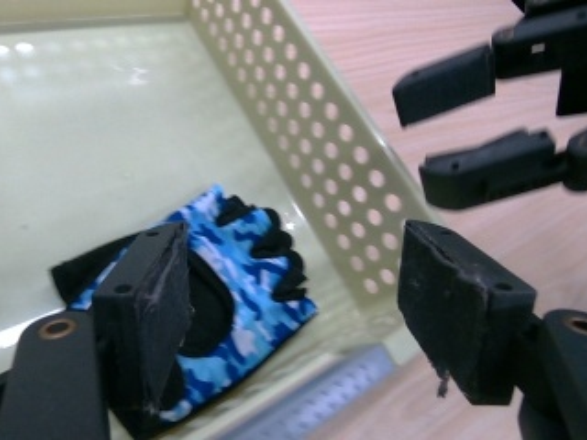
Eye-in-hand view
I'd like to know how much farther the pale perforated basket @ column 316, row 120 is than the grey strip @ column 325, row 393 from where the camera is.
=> The pale perforated basket @ column 316, row 120 is more remote from the camera than the grey strip @ column 325, row 393 by 9.6 centimeters.
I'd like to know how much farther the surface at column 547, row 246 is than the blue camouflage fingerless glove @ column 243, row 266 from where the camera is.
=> The surface at column 547, row 246 is more remote from the camera than the blue camouflage fingerless glove @ column 243, row 266 by 14.4 centimeters.
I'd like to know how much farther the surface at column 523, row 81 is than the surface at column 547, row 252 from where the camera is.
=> The surface at column 523, row 81 is more remote from the camera than the surface at column 547, row 252 by 12.9 centimeters.
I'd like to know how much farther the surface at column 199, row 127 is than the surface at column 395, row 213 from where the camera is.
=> The surface at column 199, row 127 is more remote from the camera than the surface at column 395, row 213 by 6.0 centimeters.
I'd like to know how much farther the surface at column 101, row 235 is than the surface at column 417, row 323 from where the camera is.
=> The surface at column 101, row 235 is more remote from the camera than the surface at column 417, row 323 by 11.4 centimeters.
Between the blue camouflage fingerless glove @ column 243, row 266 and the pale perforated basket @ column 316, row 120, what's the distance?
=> The estimated distance from the pale perforated basket @ column 316, row 120 to the blue camouflage fingerless glove @ column 243, row 266 is 9.3 centimeters.
